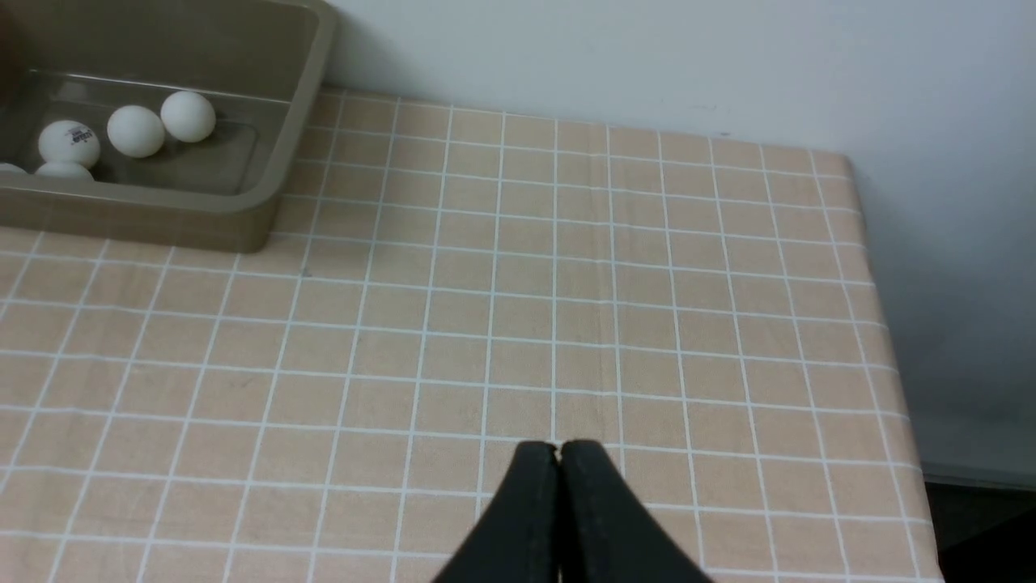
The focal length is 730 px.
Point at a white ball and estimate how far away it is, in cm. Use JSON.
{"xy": [134, 128], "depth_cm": 57.2}
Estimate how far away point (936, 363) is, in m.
1.011
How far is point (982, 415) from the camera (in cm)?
113.1
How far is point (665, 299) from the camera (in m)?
0.579
